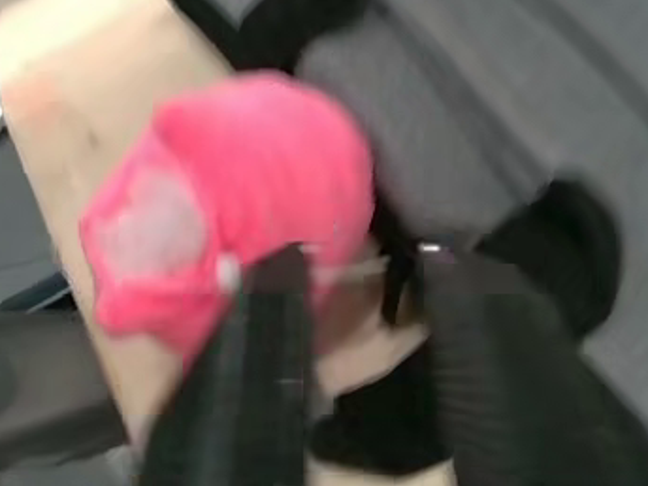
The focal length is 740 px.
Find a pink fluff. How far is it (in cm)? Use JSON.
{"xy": [272, 157], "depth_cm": 19.6}
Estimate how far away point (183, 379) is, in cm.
7.3
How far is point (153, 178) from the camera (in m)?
0.189
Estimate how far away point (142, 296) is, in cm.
18.1
